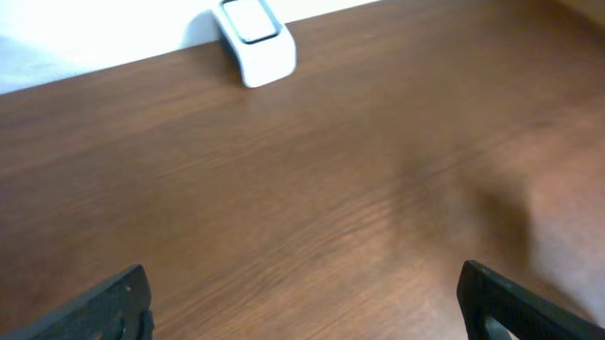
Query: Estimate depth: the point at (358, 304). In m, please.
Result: 0.335 meters
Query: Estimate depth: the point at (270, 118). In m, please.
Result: 0.475 meters
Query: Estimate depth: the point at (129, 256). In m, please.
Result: 0.341 meters
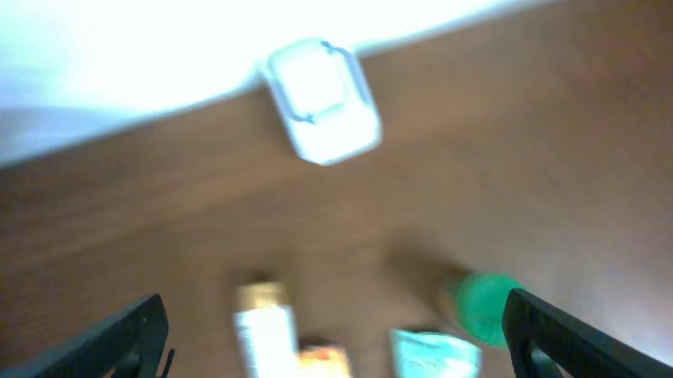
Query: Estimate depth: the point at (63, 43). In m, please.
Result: 0.349 meters
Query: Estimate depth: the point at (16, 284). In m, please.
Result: 0.411 meters
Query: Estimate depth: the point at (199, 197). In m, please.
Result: 0.427 meters
